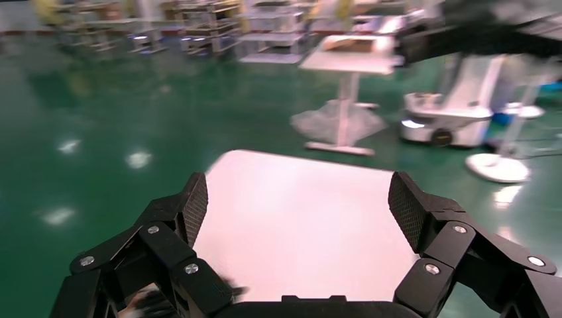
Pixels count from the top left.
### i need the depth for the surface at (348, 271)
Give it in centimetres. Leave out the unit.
57

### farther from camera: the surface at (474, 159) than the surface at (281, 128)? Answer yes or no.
no

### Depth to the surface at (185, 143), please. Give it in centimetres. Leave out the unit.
226

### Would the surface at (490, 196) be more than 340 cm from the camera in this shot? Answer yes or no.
no

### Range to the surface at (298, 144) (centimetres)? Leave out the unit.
220

